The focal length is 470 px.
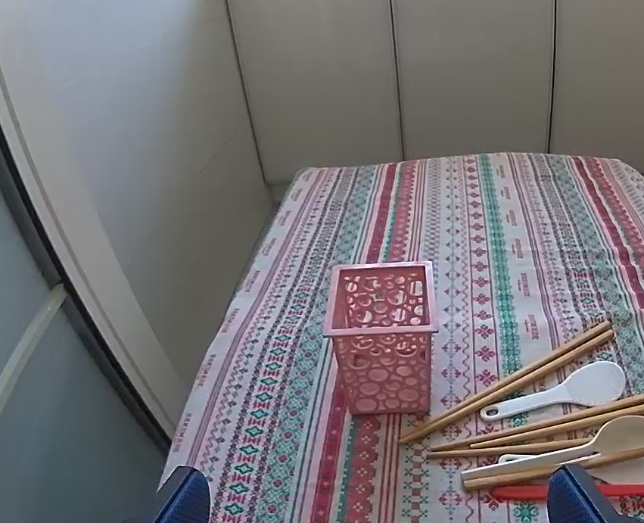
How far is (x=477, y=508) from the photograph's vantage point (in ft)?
0.93

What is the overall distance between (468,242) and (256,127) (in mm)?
873

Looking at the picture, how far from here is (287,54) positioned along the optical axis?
1.13 metres

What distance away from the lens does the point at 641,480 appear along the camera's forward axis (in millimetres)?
261

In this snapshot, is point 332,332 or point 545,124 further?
point 545,124

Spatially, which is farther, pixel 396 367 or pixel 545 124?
pixel 545 124

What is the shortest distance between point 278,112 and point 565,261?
93.1 centimetres

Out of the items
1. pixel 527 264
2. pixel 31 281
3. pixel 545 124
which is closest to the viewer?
pixel 31 281

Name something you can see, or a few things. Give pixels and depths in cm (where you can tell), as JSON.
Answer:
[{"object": "red spoon", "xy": [613, 489]}, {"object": "pink perforated holder", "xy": [384, 345], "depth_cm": 31.7}, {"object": "beige spoon", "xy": [598, 443], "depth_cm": 28.7}, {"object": "white rice paddle", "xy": [560, 390], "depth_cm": 34.9}]

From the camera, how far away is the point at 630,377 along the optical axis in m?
0.34

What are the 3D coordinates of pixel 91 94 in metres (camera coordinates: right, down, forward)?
(-0.339, -0.255, 0.598)

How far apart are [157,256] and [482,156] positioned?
1.892 feet

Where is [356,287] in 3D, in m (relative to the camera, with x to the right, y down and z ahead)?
(0.028, 0.021, 0.375)

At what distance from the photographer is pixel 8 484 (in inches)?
11.43

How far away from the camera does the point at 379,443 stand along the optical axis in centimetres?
34.5

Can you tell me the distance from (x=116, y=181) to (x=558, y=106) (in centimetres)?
105.7

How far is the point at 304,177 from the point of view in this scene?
775 mm

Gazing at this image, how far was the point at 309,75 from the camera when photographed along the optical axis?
1.16 m
